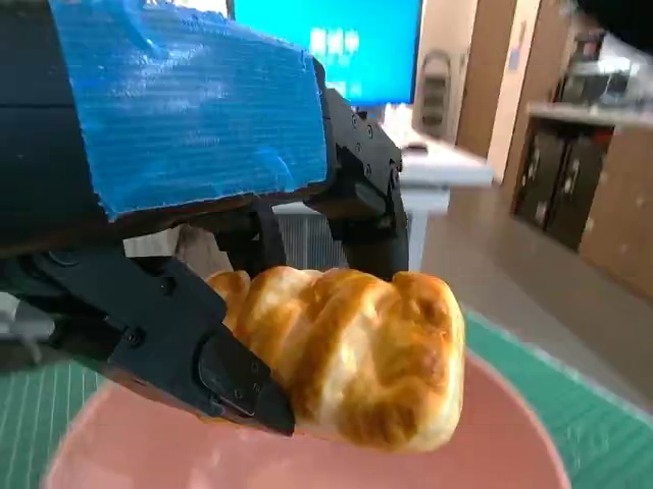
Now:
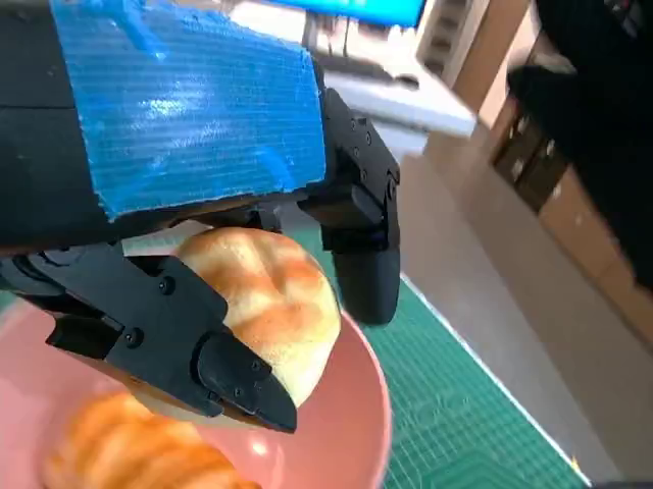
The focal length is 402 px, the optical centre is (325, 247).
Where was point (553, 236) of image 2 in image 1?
[601, 271]
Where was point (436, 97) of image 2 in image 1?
[447, 156]
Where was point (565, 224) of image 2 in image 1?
[610, 255]
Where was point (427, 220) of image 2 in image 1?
[464, 280]
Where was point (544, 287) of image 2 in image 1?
[611, 325]
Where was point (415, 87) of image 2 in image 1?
[424, 152]
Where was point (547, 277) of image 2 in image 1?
[610, 313]
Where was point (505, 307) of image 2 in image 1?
[576, 353]
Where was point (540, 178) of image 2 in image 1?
[567, 216]
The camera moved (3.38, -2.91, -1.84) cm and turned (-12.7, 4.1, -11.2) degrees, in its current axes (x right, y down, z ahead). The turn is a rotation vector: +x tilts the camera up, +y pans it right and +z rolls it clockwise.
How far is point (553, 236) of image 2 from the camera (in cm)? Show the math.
Same point in image 1: (601, 271)
Lens distortion: small
With the camera's turn undone = (601, 271) rotated by (12.7, -4.1, 11.2) degrees = (559, 231)
Parallax in x = 559 - 553 = 6 px, too small to triangulate
Depth by eye ≈ 262.4 cm
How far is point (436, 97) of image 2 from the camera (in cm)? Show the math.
Same point in image 1: (447, 156)
Lens distortion: small
With the camera's turn undone = (447, 156) rotated by (12.7, -4.1, 11.2) degrees = (449, 84)
Parallax in x = 449 - 436 = 13 px
Pixels from centre = 449 - 325 = 124 px
Depth = (focal length × move right - pixels from centre × move ahead) / parallax = (402 × 3.38 - 124 × (-1.84)) / 13 = (1358.76 - (-228.16)) / 13 = 1586.92 / 13 = 122.1 cm
